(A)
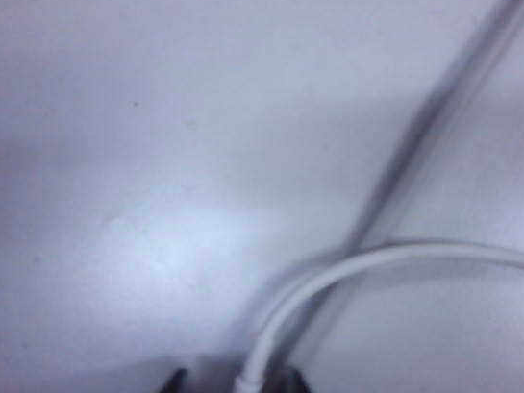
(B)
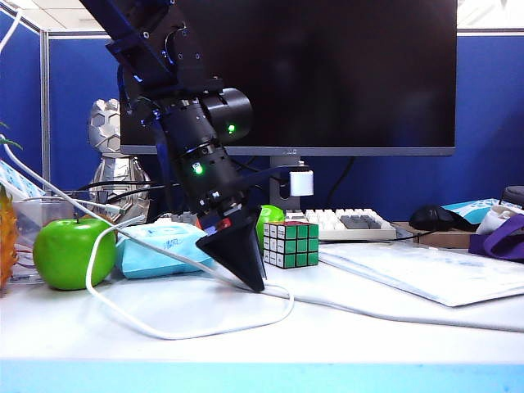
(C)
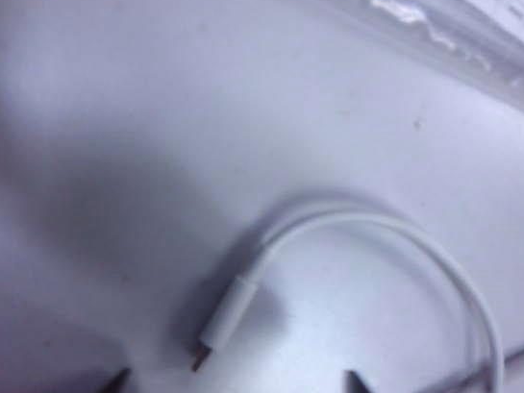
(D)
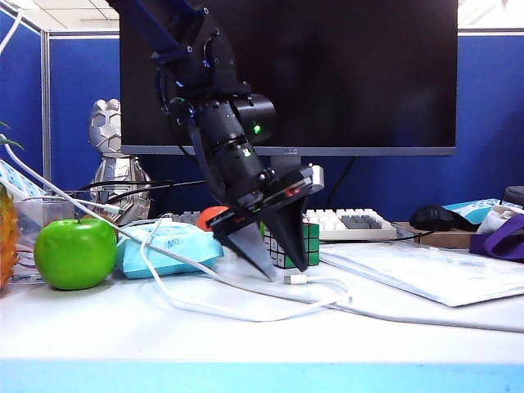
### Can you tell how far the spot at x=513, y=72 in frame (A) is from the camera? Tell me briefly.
Around 10.4 cm.

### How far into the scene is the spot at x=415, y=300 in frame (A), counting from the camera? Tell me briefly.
It's about 10.5 cm away.

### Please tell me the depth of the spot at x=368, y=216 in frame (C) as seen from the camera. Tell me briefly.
Around 12.3 cm.

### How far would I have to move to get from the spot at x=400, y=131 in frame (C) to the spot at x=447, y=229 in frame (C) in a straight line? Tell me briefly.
approx 3.6 cm

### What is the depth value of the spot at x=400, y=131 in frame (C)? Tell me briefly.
About 12.3 cm.

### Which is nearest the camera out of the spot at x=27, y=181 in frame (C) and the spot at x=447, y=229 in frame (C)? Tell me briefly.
Looks like the spot at x=27, y=181 in frame (C).

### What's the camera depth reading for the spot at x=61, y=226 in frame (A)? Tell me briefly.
I'd estimate 11.5 cm.

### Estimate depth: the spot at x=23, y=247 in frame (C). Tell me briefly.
Looks like 9.8 cm.

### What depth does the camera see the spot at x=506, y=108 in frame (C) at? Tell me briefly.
The spot at x=506, y=108 in frame (C) sits about 13.5 cm away.

